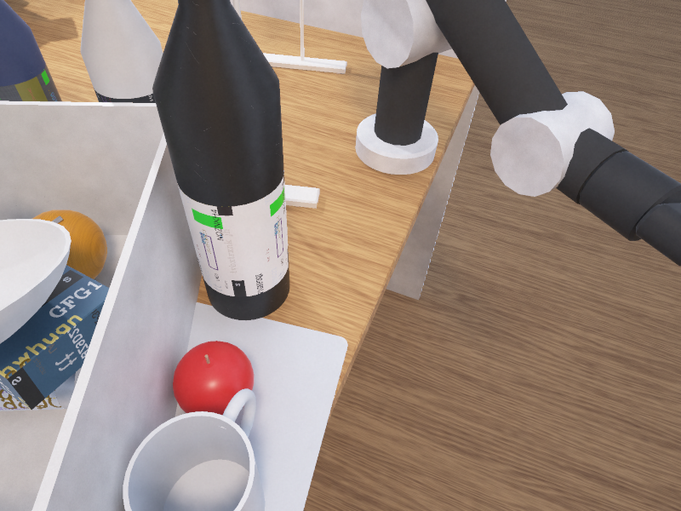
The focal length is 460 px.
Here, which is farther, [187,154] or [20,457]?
[20,457]

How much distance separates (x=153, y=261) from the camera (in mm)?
350

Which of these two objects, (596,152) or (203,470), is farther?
(596,152)

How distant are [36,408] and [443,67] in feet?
2.693

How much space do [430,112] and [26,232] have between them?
0.607 meters

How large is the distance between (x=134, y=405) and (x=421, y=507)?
37.20 inches

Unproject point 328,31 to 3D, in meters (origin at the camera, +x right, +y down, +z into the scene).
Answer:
(-0.026, -0.466, 0.960)

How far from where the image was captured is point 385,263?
1.758 feet

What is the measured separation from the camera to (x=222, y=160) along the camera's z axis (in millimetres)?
325

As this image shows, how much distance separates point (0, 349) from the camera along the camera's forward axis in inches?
12.06

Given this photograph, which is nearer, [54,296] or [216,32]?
[216,32]

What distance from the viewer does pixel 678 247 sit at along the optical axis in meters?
0.394

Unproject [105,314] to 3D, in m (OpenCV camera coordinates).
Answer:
(-0.138, 0.035, 0.271)

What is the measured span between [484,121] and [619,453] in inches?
59.92

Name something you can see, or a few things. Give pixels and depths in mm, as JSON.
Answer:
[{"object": "mug", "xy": [197, 463], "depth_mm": 371}]

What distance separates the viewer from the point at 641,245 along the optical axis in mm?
1668

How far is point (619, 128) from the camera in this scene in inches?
86.57

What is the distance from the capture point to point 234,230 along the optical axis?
1.234 feet
